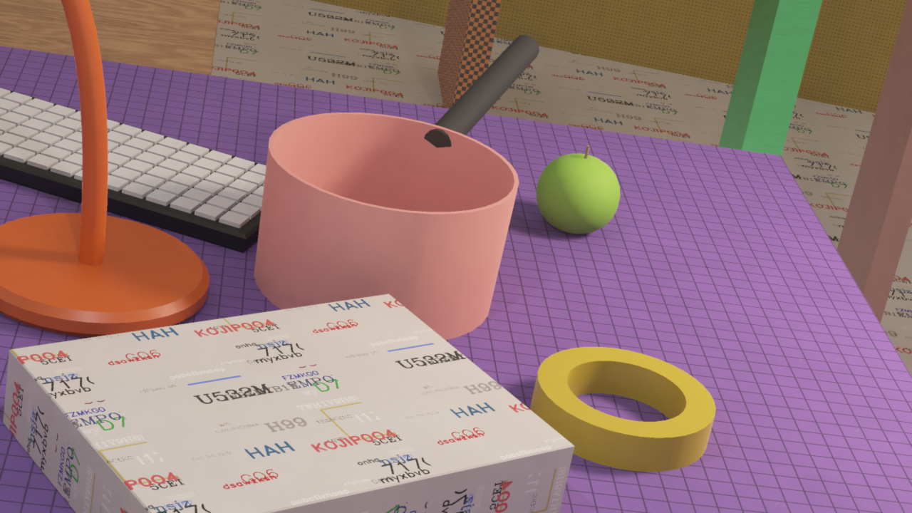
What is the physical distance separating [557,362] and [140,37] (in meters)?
1.85

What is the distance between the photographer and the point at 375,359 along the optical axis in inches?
43.30

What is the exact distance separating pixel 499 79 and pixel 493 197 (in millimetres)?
134

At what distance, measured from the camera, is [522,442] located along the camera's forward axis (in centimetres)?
104.1

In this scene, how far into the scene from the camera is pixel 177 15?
9.495ft

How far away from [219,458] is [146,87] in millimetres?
662

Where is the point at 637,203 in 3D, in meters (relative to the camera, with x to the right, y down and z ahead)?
(0.147, -0.043, 1.527)

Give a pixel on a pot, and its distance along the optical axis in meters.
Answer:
[395,173], 1.352 meters

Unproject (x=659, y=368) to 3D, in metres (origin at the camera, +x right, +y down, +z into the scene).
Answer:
(0.131, 0.072, 1.207)

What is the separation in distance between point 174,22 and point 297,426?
1.97 meters

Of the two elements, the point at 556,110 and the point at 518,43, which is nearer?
the point at 518,43

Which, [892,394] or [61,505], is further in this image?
[892,394]

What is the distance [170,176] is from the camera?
1371 mm

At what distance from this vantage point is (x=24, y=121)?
55.90 inches

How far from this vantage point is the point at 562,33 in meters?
4.35

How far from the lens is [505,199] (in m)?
1.23

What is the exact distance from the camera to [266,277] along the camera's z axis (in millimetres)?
1252
